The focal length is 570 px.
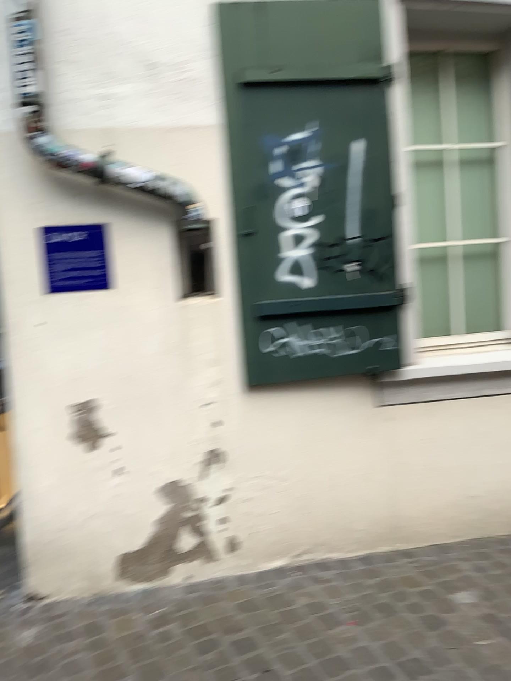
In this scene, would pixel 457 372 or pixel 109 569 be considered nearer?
pixel 109 569

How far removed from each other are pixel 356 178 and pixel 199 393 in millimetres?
1189

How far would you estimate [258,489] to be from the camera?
2.61m

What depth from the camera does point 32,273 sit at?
7.84ft

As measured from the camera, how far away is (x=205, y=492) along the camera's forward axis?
2551 millimetres

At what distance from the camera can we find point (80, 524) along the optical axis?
8.08 ft

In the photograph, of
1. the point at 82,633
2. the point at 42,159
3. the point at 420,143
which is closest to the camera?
the point at 82,633

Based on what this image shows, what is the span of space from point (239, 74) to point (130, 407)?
1512 mm

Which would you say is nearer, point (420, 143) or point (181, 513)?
point (181, 513)

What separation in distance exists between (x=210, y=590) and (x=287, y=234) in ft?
5.19

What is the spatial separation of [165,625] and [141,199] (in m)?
1.73

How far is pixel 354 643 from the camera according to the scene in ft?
6.68

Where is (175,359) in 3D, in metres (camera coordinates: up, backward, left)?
(-0.12, -2.51, 0.35)

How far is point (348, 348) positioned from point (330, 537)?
0.91 metres

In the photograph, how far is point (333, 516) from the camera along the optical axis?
106 inches

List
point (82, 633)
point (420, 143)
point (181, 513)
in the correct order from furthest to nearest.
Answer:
1. point (420, 143)
2. point (181, 513)
3. point (82, 633)

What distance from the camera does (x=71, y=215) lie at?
239 cm

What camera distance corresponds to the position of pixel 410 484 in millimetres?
2748

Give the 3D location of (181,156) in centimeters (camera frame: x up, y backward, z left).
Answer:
(76, -247, 32)

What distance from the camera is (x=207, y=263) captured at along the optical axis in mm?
2508

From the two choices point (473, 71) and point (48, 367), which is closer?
point (48, 367)

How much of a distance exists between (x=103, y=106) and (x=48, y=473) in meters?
1.58

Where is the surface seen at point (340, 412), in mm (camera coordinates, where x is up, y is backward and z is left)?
(-372, -2664, -404)
